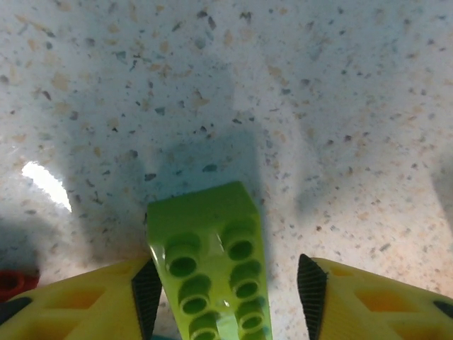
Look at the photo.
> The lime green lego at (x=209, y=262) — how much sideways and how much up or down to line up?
0.2 inches to the left and 0.5 inches up
